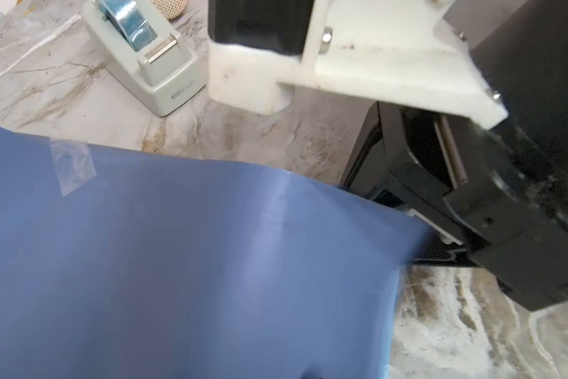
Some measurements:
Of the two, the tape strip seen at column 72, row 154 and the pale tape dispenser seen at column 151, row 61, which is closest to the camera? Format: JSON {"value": "tape strip"}
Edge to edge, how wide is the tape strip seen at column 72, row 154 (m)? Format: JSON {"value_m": 0.019}
